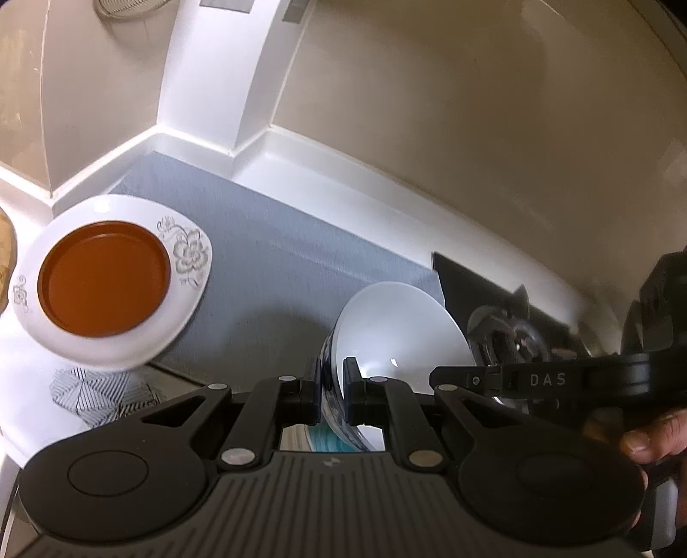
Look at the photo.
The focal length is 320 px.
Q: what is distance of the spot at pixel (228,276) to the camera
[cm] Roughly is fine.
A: 35 cm
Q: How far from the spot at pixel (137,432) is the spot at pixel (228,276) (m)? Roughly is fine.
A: 0.30 m
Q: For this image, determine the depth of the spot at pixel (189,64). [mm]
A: 336 mm
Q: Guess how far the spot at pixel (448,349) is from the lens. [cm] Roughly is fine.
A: 20 cm
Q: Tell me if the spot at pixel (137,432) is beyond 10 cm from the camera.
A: no
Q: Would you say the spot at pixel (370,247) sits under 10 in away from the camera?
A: no
